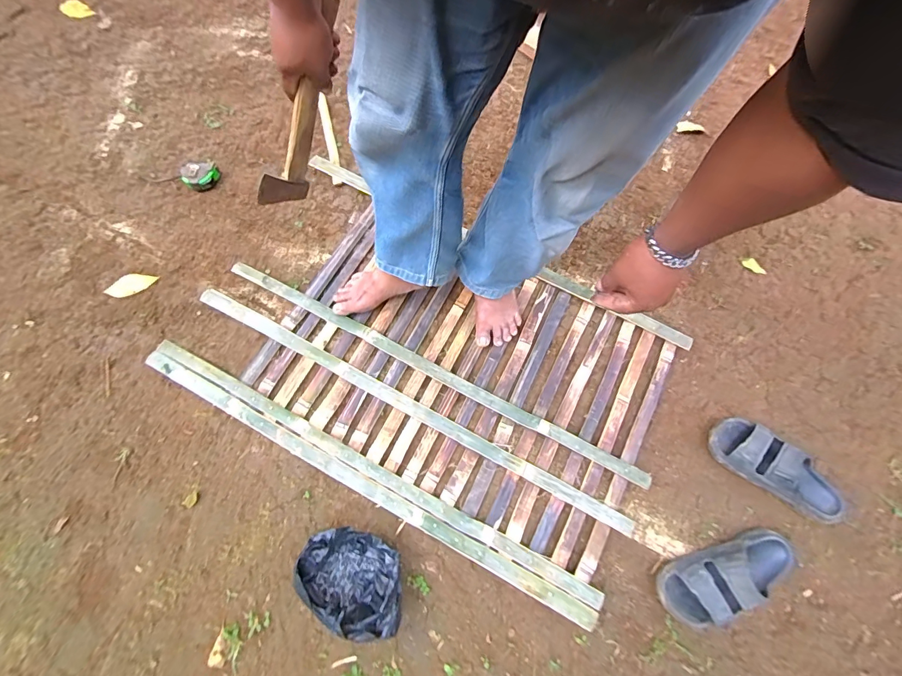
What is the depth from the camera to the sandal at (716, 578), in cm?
78.3
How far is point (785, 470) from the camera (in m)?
0.808
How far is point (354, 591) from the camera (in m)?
0.672
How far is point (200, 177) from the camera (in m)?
1.034
